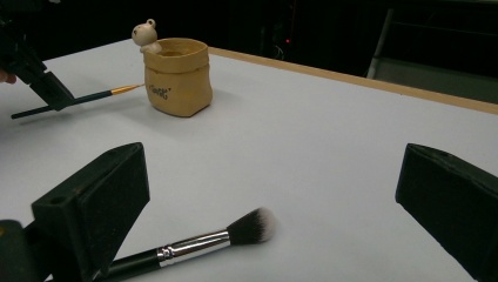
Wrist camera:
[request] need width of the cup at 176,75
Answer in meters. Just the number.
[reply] 0.077
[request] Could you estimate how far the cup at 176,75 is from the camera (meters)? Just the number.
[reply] 0.283
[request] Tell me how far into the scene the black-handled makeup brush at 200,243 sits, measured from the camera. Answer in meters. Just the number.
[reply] 0.163
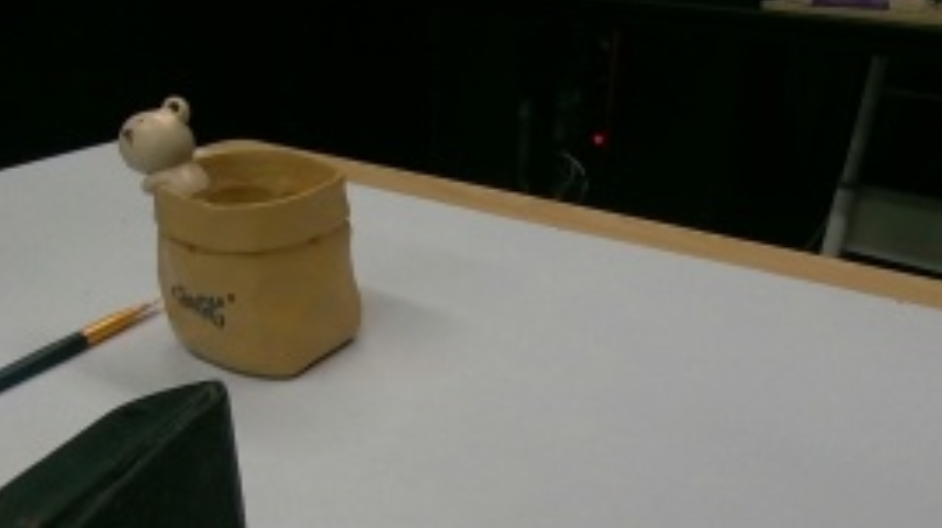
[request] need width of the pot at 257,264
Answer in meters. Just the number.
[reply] 0.077
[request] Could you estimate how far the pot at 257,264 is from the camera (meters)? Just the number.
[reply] 0.290
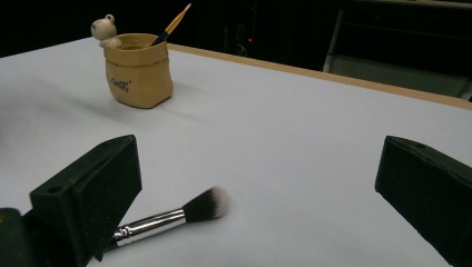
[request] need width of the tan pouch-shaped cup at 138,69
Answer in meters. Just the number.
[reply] 0.079
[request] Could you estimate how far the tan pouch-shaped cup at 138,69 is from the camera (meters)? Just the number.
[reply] 0.281
